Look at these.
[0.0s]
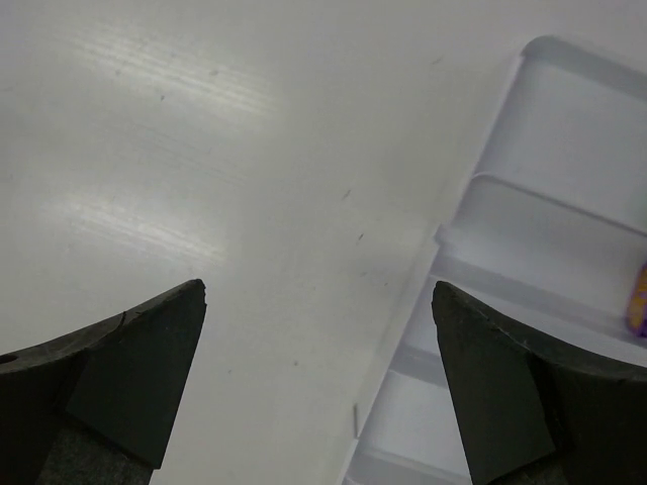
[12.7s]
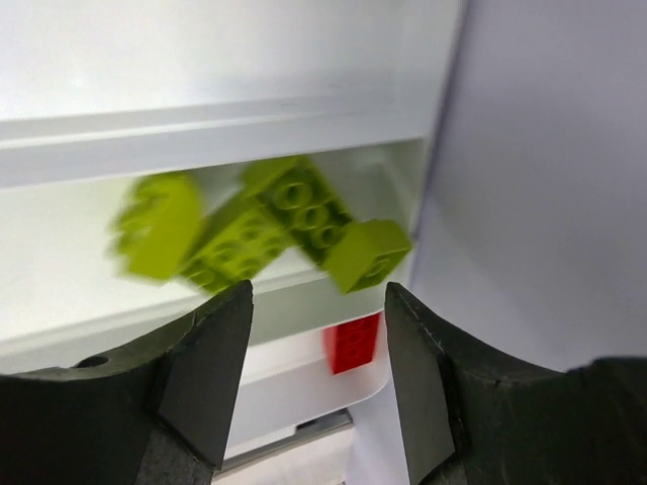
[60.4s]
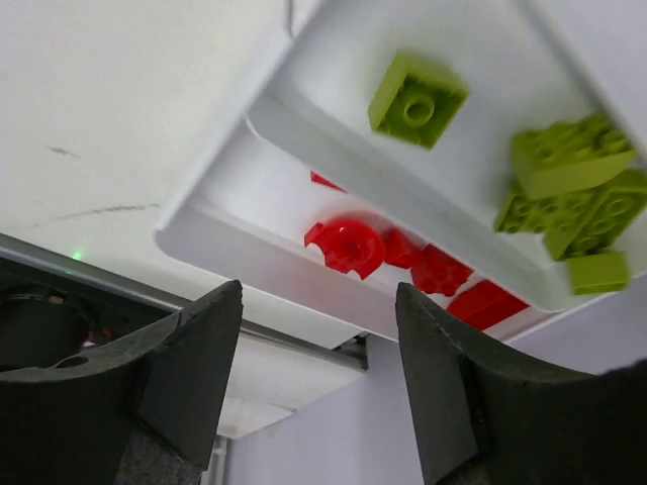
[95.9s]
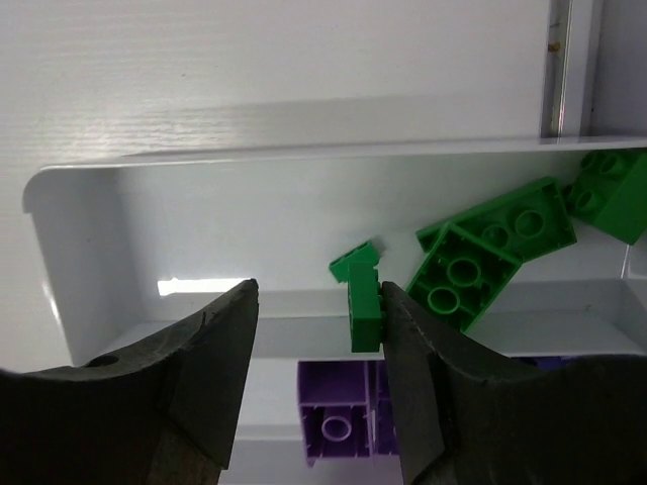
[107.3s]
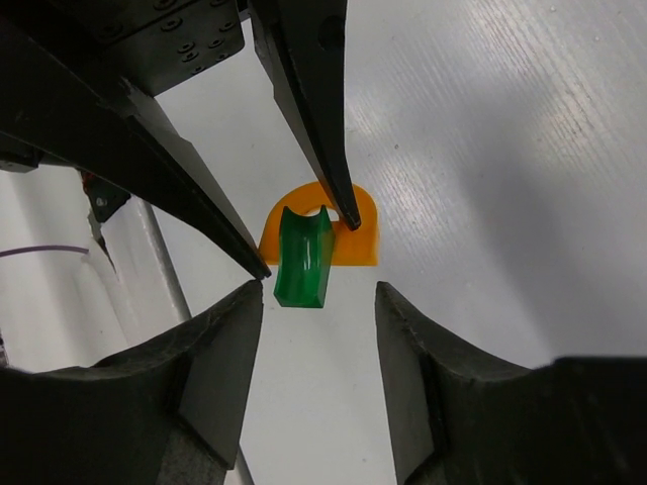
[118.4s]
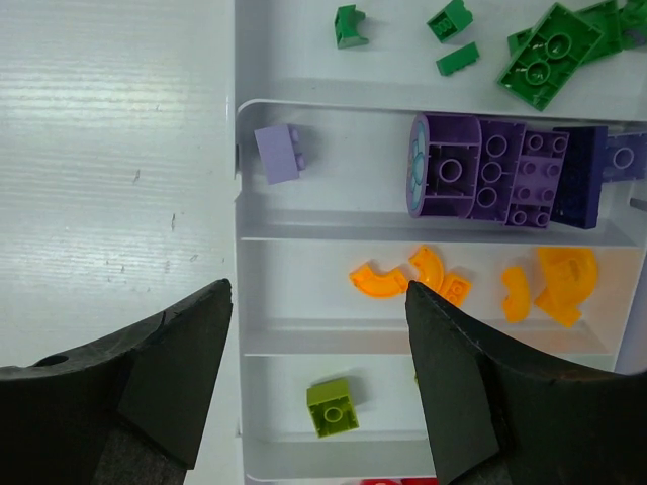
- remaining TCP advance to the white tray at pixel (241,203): 9.8 cm.
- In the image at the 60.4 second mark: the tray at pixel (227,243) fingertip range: 11.0 cm.
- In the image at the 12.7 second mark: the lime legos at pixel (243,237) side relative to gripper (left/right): Left.
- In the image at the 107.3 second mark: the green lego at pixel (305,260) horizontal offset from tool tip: 0.4 cm left.
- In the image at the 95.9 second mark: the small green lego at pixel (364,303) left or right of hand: Right.
